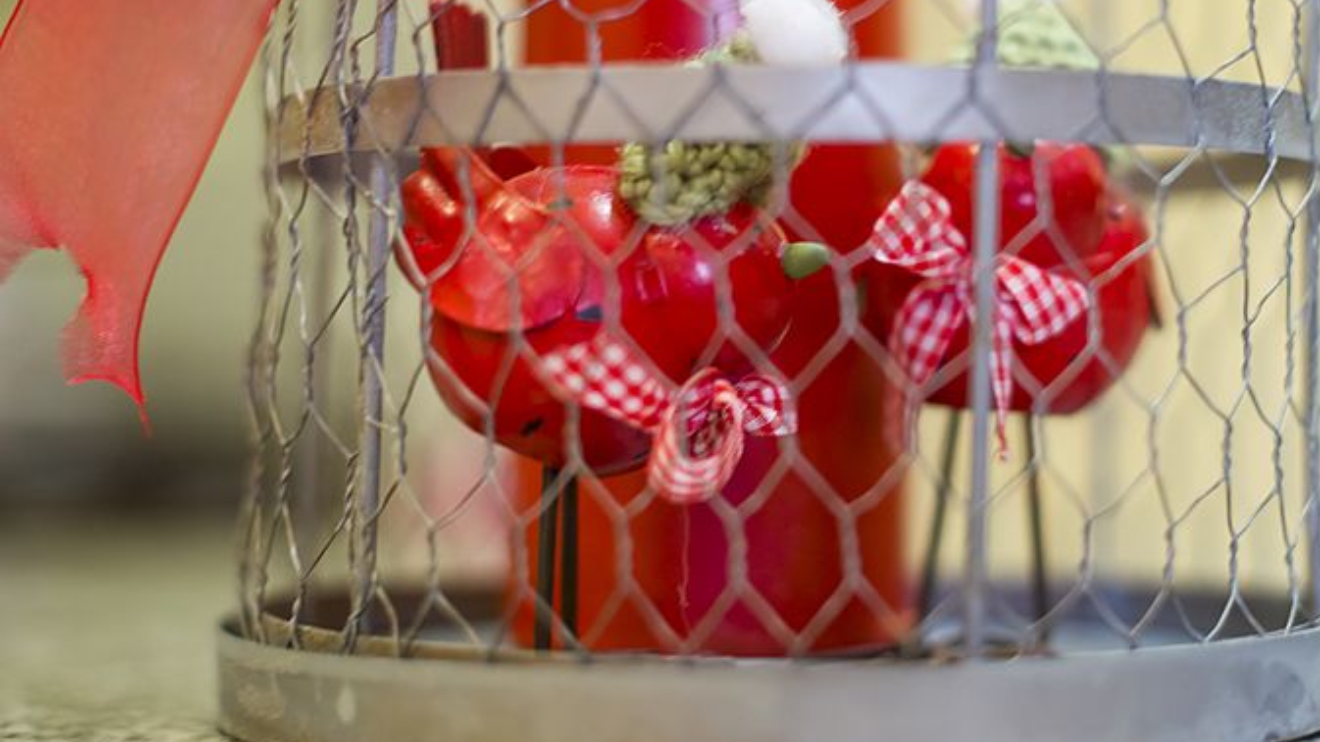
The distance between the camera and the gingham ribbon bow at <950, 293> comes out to 19.7 inches.
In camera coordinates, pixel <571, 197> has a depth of 19.1 inches.
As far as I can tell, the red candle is 21.7 inches from the camera.
